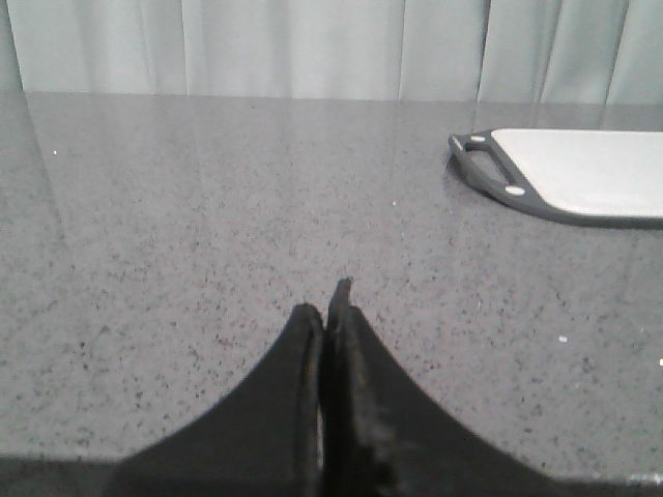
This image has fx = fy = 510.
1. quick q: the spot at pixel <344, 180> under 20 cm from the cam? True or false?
false
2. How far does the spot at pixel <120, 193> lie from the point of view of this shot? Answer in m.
approximately 0.414 m
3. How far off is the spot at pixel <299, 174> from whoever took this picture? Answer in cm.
approximately 45.9 cm
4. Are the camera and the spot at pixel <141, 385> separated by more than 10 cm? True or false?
true
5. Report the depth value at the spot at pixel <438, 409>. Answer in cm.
approximately 7.7 cm
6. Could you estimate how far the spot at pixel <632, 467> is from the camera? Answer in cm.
approximately 18.5 cm
